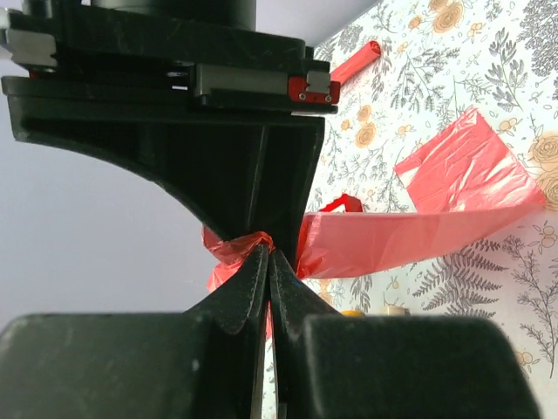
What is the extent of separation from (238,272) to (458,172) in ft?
1.18

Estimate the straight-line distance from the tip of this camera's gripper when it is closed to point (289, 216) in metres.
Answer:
0.02

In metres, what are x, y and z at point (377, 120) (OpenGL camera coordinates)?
(0.157, 0.138, -0.508)

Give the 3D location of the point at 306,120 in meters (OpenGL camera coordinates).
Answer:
(0.013, 0.034, -0.125)

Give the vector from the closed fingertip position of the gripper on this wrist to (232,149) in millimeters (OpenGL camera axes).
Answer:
(-14, 42, 21)

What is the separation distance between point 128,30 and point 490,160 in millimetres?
380

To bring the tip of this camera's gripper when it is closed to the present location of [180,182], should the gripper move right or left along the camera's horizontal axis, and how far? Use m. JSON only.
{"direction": "left", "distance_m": 0.031}

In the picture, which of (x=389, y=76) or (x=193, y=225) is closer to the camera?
(x=389, y=76)

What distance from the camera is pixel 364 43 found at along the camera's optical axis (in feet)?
1.89

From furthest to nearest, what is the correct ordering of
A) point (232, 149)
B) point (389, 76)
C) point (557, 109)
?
point (389, 76) → point (557, 109) → point (232, 149)

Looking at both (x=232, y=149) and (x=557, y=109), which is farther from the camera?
(x=557, y=109)

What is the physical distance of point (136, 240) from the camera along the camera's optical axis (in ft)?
1.85

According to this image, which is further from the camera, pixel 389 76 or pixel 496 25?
pixel 389 76

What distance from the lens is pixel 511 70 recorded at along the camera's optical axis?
364mm

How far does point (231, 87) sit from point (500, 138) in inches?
14.11

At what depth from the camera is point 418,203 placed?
0.41 m

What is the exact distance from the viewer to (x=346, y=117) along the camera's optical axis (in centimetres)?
56.6

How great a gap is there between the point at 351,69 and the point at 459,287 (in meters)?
0.38

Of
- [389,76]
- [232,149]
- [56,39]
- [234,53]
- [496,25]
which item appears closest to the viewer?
[56,39]

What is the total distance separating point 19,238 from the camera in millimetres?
475

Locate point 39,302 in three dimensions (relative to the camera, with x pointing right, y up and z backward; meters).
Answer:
(-0.329, -0.127, -0.479)

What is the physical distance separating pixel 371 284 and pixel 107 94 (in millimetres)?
407

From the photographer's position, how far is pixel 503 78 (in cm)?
36.9

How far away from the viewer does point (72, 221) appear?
51.5 cm

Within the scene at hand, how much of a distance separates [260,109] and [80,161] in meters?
0.52

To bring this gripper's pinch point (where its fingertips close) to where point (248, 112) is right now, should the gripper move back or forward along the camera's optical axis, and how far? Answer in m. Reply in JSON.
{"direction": "back", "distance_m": 0.035}

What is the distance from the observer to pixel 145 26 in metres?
0.09
